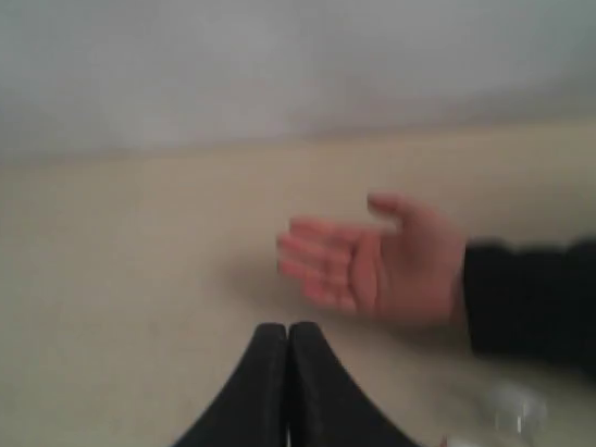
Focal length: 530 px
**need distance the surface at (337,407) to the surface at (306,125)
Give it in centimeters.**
The distance is about 55.1 centimeters.

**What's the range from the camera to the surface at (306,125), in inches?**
Close to 24.2 inches.

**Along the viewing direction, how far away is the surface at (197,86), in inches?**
Estimated at 23.3 inches.

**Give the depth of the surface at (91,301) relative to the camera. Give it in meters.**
Around 0.677 meters.

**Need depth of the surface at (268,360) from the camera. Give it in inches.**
The surface at (268,360) sits about 3.9 inches away.

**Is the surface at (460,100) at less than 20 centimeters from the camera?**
no

